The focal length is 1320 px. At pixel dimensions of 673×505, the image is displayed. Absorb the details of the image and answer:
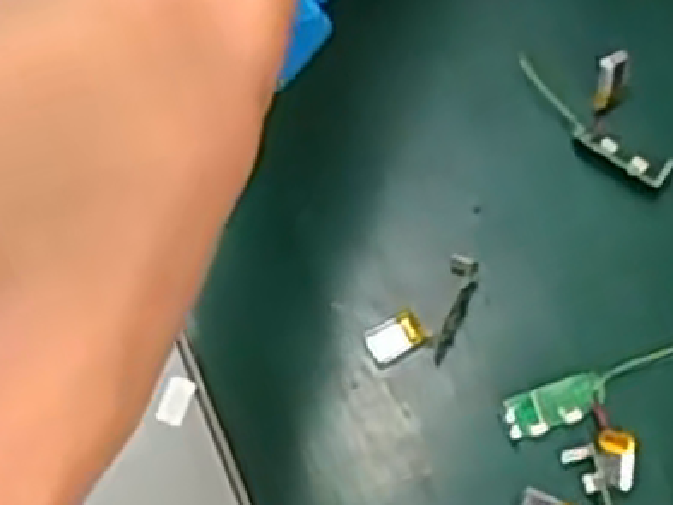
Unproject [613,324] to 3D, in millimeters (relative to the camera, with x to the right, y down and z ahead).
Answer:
(76, 20, 358)

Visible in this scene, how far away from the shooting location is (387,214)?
14.63 inches

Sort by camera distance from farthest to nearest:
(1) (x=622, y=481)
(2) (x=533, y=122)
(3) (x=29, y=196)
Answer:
(2) (x=533, y=122) > (1) (x=622, y=481) > (3) (x=29, y=196)

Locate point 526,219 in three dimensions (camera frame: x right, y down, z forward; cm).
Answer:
(5.3, -0.9, 36.7)

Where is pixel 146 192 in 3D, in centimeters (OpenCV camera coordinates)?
(-2.4, -0.8, 17.4)

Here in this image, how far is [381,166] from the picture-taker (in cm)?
37.9

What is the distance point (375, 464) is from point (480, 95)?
0.367 ft

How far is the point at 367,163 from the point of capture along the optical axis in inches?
14.96

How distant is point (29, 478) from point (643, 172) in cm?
24.4

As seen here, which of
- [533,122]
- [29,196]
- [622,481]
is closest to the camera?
[29,196]

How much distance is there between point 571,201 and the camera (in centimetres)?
36.7

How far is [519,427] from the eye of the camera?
350 mm

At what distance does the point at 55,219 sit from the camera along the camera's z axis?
164 millimetres

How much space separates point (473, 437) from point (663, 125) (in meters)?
0.10

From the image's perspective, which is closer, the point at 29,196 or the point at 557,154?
the point at 29,196

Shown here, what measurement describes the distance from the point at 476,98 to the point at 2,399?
0.798 feet

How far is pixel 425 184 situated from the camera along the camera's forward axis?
375mm

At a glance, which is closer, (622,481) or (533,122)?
(622,481)

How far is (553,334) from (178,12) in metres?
0.19

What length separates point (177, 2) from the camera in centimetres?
19.3

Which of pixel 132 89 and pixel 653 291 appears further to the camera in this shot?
pixel 653 291

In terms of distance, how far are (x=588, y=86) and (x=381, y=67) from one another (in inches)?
2.42

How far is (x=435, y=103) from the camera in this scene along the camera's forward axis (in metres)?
0.39
